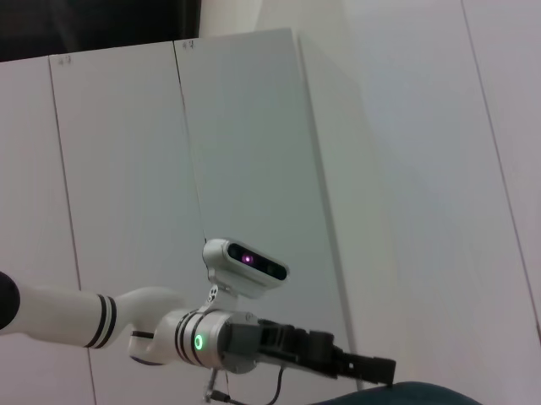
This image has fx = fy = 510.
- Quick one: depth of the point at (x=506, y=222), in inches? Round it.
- 26 in
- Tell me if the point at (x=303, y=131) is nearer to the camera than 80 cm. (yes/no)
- No
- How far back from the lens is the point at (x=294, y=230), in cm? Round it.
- 131 cm
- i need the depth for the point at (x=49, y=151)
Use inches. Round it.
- 52 in
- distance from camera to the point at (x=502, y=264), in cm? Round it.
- 68 cm
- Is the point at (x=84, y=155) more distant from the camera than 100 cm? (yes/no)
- Yes
